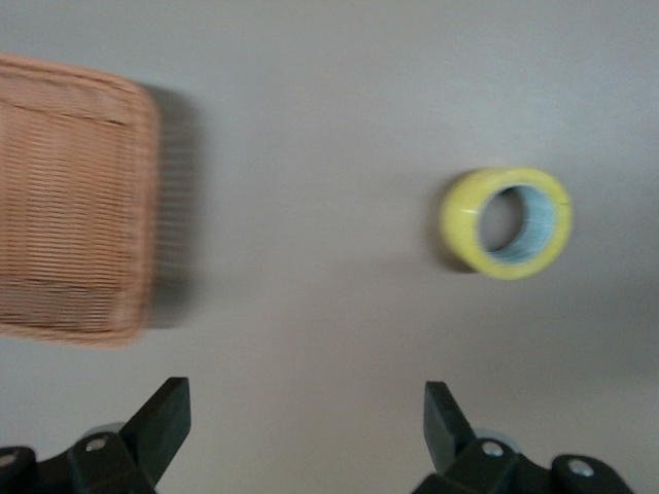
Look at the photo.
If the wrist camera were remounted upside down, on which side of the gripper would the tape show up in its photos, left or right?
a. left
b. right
a
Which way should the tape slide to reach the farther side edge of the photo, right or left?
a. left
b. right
a
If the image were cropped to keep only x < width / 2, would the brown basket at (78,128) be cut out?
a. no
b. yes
a
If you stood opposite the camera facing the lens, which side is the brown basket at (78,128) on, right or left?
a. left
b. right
b
